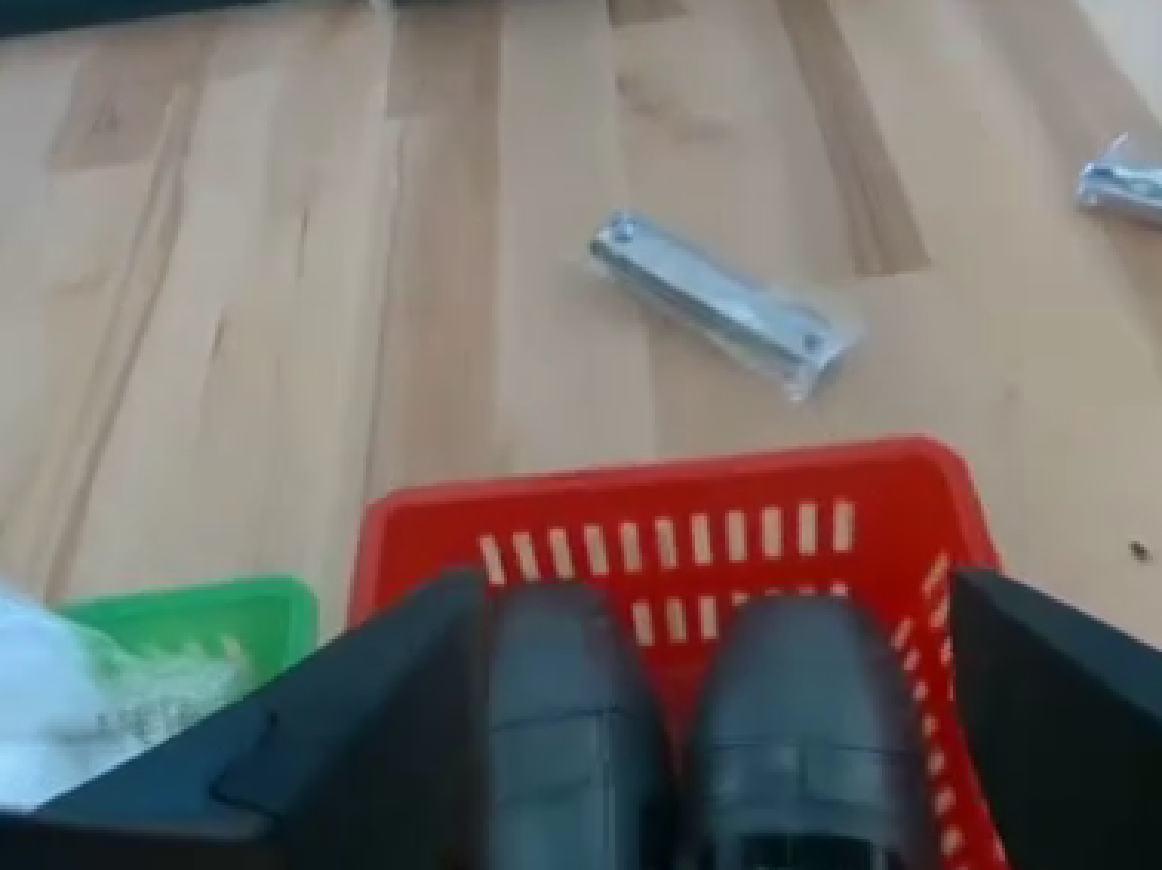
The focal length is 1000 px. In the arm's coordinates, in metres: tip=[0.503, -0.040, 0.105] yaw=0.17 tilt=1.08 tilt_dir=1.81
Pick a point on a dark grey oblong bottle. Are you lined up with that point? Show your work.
Dark grey oblong bottle: at (810, 828)
Going straight down, the gripper lands at: (761, 828)
Gap right in the image ≈ 0.008 m
Gap up in the image ≈ -0.001 m
Image right, in the arm's axes = (cos(yaw), sin(yaw)) = (cos(0.17), sin(0.17)) = (0.986, 0.169)
Image up, in the arm's axes = (-sin(yaw), cos(yaw)) = (-0.169, 0.986)
Move = gap right × image right + gap up × image up = 0.008 × (0.986, 0.169) + (-0.001) × (-0.169, 0.986) = (0.008, 0.000) m
Goal = tip + move = (0.503, -0.040) + (0.008, 0.000) = (0.511, -0.040) m
Length of the move = √(0.008² + 0.000²) = 0.008 m
Lined up (within 0.02 m)? 0.008 < 0.02, so yes
